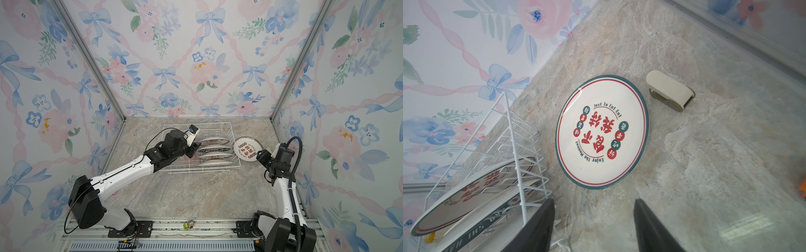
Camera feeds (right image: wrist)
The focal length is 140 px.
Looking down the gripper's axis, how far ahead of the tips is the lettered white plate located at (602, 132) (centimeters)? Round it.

17

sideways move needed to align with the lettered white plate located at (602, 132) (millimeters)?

right: 19

